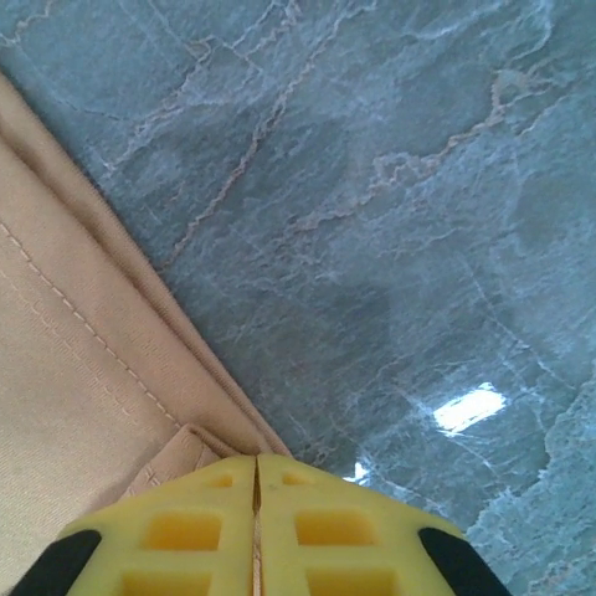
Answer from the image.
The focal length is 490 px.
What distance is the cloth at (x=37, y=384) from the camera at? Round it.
0.09 metres
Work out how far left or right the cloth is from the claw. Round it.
0.04 metres to the left
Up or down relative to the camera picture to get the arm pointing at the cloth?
up
